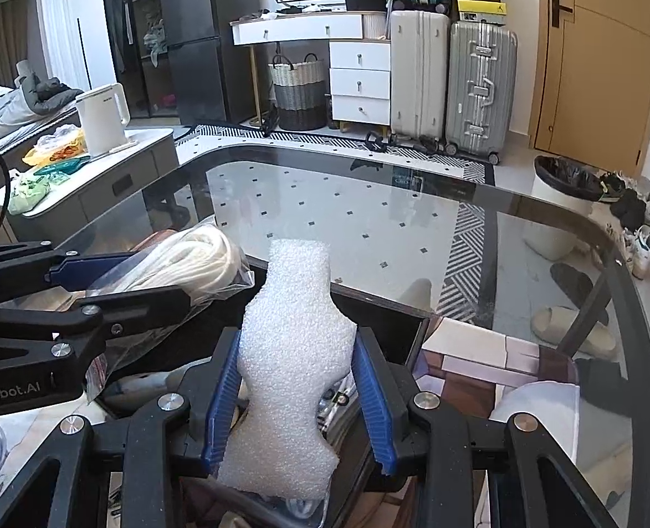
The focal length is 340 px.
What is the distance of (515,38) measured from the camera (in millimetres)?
1151

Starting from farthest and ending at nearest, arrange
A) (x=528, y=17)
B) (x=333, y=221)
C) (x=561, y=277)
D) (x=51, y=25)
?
(x=51, y=25) → (x=528, y=17) → (x=333, y=221) → (x=561, y=277)

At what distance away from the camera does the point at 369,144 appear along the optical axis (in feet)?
5.758

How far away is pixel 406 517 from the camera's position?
0.473 feet

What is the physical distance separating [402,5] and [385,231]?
161.4 cm

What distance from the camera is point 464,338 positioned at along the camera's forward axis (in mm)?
242

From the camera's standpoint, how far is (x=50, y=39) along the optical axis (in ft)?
6.370

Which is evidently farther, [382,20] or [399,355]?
[382,20]

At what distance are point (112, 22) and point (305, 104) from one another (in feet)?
6.463

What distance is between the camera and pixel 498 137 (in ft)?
4.903

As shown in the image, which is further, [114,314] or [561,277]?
[561,277]

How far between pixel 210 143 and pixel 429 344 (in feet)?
6.639

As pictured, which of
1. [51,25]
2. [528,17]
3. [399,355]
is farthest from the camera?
[51,25]

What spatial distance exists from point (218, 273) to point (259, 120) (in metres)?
2.258

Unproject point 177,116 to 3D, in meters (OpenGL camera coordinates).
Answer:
(-1.167, 1.186, -2.356)

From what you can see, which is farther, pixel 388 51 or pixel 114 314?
pixel 388 51

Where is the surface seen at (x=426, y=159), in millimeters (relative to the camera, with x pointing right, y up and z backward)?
(521, 522, -1611)

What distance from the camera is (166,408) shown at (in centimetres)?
7.1

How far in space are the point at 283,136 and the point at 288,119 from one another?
14.7cm

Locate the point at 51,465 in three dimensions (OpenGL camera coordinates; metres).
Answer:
(-0.057, -0.044, -0.045)

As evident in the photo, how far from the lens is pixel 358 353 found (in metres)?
0.105

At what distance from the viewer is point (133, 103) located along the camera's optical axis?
2.428 metres
